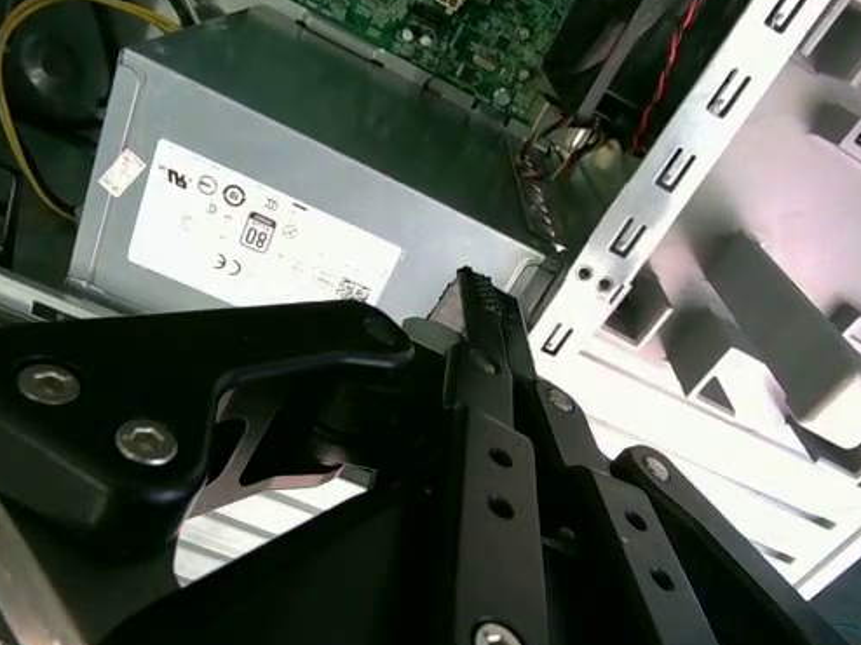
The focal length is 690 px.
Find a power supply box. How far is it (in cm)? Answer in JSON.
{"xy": [307, 208], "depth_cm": 20.7}
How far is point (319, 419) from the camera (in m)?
0.11
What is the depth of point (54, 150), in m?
0.33
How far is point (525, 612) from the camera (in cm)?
7.1
